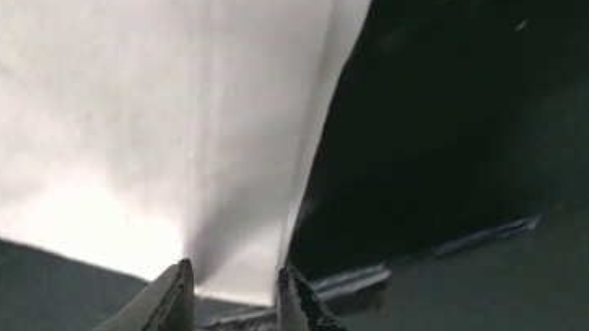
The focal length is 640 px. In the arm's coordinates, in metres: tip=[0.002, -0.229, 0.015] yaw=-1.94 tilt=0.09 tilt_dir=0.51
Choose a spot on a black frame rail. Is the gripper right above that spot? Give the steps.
Black frame rail: pixel (555, 54)
Spot straight below the gripper: (236, 267)
Offset right in the picture ≈ 0.054 m
Offset up in the picture ≈ 0.063 m
Picture right, in the arm's axes = (cos(yaw), sin(yaw)) = (cos(-1.94), sin(-1.94)) = (-0.361, -0.933)
Picture up, in the arm's axes = (-sin(yaw), cos(yaw)) = (0.933, -0.361)
Move = offset right × picture right + offset up × picture up = 0.054 × (-0.361, -0.933) + 0.063 × (0.933, -0.361) = (0.039, -0.073) m
New position = tip + move = (0.002, -0.229) + (0.039, -0.073) = (0.041, -0.302) m
Distance to move = √(0.039² + (-0.073)²) = 0.083 m
Lined up (within 0.02 m)? 0.083 ≥ 0.02, so no
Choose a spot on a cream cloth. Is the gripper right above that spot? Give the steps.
Cream cloth: pixel (69, 23)
Spot straight below the gripper: (236, 267)
Offset right in the picture ≈ -0.027 m
Offset up in the picture ≈ 0.062 m
Picture right, in the arm's axes = (cos(yaw), sin(yaw)) = (cos(-1.94), sin(-1.94)) = (-0.361, -0.933)
Picture up, in the arm's axes = (-sin(yaw), cos(yaw)) = (0.933, -0.361)
Move = offset right × picture right + offset up × picture up = -0.027 × (-0.361, -0.933) + 0.062 × (0.933, -0.361) = (0.068, 0.003) m
New position = tip + move = (0.002, -0.229) + (0.068, 0.003) = (0.070, -0.226) m
Distance to move = √(0.068² + 0.003²) = 0.068 m
Lined up (within 0.02 m)? 0.068 ≥ 0.02, so no
